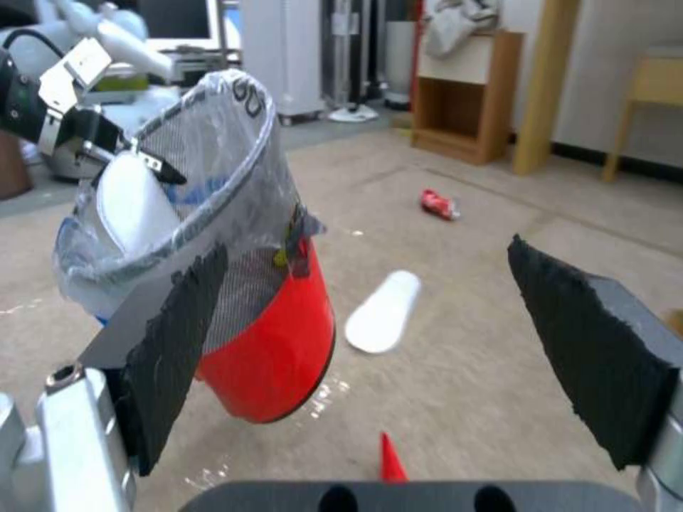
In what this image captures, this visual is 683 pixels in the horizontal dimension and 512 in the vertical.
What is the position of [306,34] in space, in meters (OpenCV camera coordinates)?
(-0.227, -1.040, 2.155)

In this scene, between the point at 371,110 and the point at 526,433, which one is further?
the point at 371,110

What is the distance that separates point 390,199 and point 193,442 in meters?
0.943

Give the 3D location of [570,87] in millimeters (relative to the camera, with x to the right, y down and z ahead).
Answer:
(1142, -635, 1728)

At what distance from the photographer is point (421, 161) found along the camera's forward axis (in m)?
1.673

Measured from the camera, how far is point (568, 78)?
1.729 meters

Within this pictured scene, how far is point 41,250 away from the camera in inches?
37.47

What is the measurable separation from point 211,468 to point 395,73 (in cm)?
261.4

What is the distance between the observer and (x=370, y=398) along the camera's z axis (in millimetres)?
589

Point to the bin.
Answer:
[263,341]

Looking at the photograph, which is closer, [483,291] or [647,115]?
[483,291]

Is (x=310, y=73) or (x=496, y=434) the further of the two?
(x=310, y=73)

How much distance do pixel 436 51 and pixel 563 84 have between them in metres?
0.648

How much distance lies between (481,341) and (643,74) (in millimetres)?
1268

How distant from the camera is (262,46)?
86.97 inches

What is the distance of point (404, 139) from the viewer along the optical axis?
1997 millimetres

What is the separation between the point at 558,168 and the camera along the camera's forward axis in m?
1.623

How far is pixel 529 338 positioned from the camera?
2.348 feet
